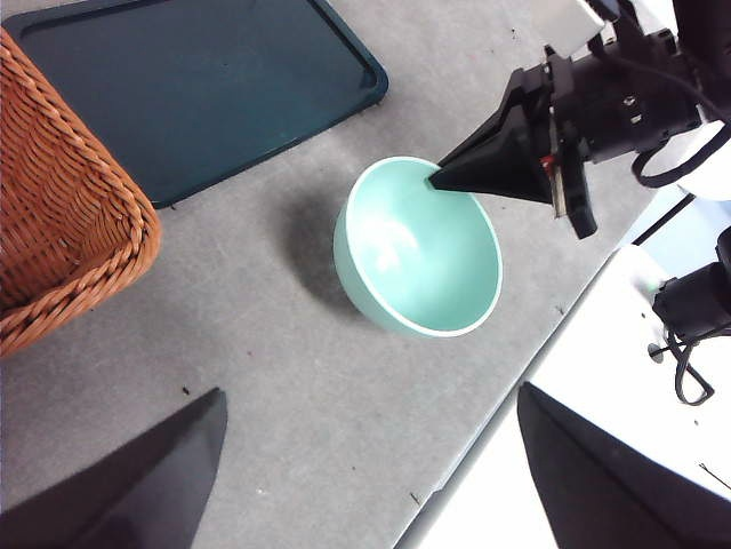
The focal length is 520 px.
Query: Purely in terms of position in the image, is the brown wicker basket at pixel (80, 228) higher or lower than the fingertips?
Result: higher
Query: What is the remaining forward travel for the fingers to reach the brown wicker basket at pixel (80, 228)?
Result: 17.7 centimeters
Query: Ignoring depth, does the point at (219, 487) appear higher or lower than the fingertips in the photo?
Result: lower
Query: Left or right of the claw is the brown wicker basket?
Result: left
